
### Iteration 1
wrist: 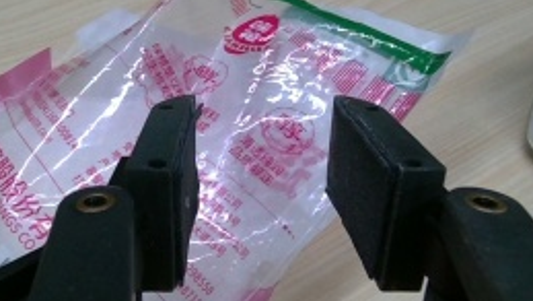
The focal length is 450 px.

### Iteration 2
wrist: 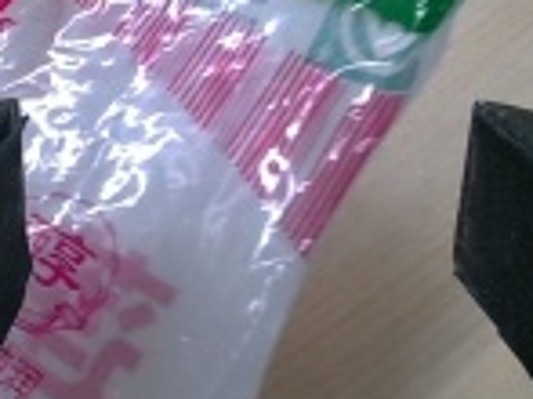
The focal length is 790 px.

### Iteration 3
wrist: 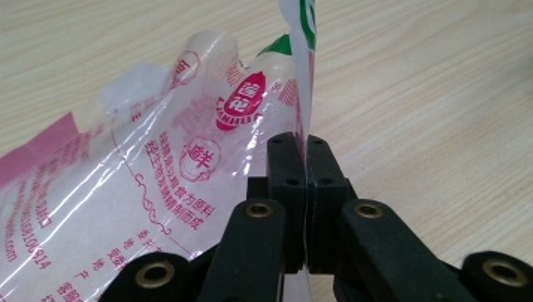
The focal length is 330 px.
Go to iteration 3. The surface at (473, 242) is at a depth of 13.3 centimeters.

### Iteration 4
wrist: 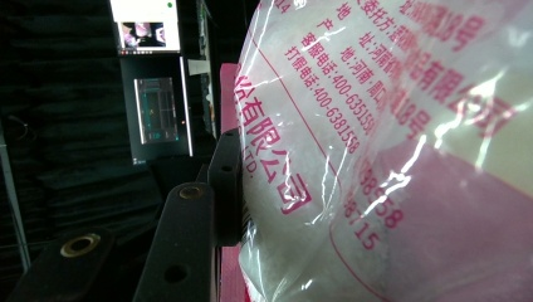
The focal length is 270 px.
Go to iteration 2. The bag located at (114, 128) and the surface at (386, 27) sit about 4.3 centimeters from each other.

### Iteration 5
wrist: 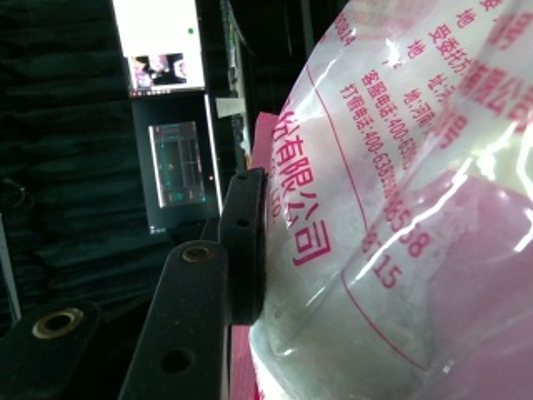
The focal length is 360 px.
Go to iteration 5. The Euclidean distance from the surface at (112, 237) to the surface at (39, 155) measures 63.2 centimeters.
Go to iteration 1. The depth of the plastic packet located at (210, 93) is 17.5 centimeters.
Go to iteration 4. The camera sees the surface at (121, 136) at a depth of 203.8 centimeters.
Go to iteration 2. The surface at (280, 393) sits 13.5 centimeters from the camera.
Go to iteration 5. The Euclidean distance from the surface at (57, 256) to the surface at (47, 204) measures 31.8 centimeters.
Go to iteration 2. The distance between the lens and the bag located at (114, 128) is 11.6 centimeters.
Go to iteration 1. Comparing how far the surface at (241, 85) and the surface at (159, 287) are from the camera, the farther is the surface at (241, 85).
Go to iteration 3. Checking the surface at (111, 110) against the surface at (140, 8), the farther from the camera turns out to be the surface at (140, 8).
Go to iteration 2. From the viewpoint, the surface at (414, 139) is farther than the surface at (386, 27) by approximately 4.2 centimeters.
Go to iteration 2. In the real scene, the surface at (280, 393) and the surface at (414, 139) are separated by 5.7 centimeters, point to point.
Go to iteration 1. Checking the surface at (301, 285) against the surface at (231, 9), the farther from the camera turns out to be the surface at (231, 9).
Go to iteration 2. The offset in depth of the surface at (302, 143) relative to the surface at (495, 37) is -5.7 centimeters.
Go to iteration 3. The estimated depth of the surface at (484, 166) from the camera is 15.3 centimeters.
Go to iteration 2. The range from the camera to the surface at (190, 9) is 12.2 centimeters.
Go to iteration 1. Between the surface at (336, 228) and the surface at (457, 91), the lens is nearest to the surface at (336, 228).
